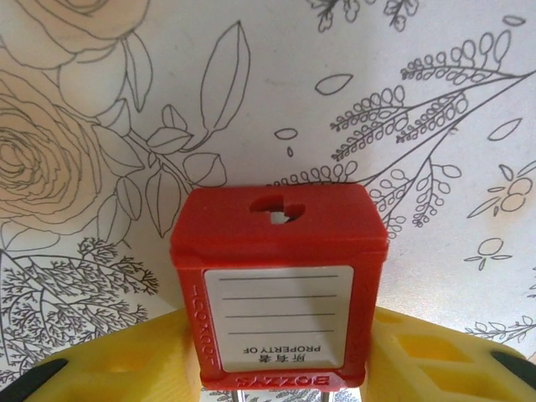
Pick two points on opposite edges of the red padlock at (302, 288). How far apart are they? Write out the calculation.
Physical span ≈ 3.7 cm
Edges: (182, 288), (377, 288)
Span in the image = 377 - 182 = 195 px
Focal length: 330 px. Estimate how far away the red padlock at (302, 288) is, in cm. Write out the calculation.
Distance = focal length × physical span / span in the image = 330 × 3.7 / 195 = 6.3 cm
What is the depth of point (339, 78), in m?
0.061
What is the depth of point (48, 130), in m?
0.067
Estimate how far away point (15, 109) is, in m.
0.065
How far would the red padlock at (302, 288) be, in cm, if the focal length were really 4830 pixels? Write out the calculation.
Distance = focal length × physical span / span in the image = 4830 × 3.7 / 195 = 91.6 cm
